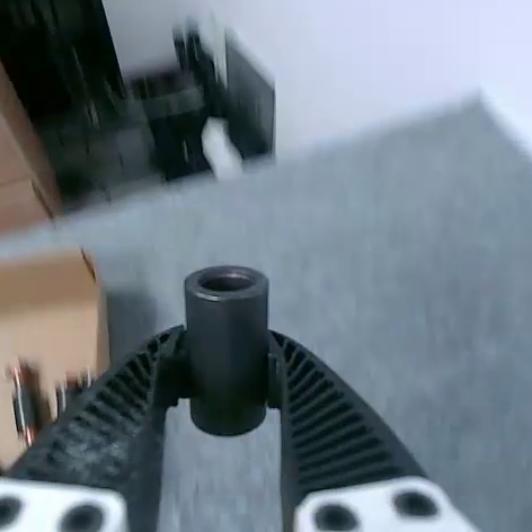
To pick up the black sleeve, how wide is it across? Use m. 0.019 m
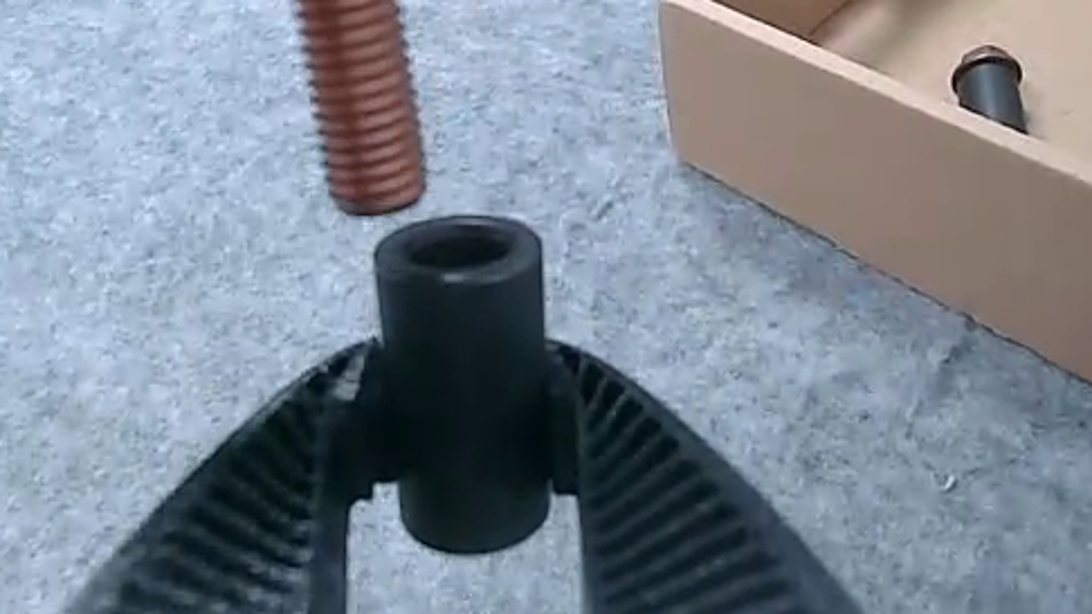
To pick up the sleeve, how wide is it across? Use m. 0.020 m
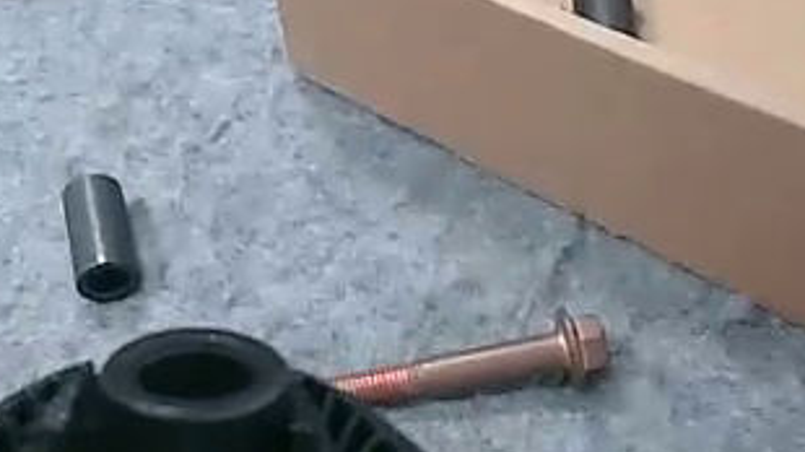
To pick up the loose sleeve, how wide is it across? Use m. 0.017 m
